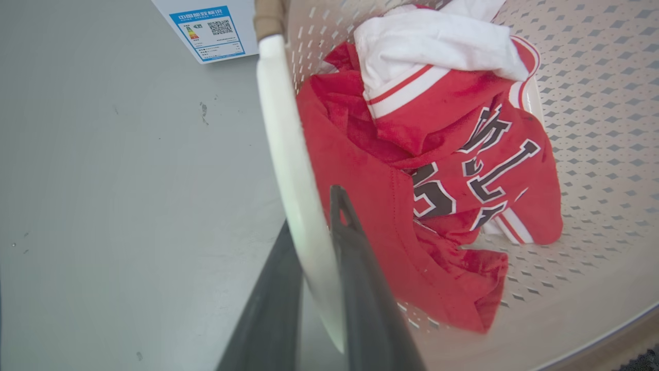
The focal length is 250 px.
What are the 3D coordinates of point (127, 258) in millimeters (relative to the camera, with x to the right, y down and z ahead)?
(-337, 139, 412)

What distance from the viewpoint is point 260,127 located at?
18.13 inches

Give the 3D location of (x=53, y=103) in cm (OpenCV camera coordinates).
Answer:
(-52.9, -13.9, 45.8)

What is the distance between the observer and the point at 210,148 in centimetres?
45.5

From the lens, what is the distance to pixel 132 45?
47.2cm

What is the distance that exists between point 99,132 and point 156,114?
0.11 m

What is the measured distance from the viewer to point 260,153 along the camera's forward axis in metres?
0.46

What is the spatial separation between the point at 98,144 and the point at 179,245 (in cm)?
24.6

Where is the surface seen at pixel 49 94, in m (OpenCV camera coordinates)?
(-0.542, -0.158, 0.460)

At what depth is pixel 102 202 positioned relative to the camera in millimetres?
438

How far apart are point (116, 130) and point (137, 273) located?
10.34 inches

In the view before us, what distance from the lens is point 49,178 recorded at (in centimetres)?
44.2

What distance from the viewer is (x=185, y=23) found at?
1.117ft

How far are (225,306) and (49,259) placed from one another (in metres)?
0.31

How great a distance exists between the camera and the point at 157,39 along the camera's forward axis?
47.4 cm

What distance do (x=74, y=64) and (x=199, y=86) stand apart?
0.26m

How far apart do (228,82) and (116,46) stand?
238mm

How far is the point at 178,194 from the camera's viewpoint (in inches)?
17.55
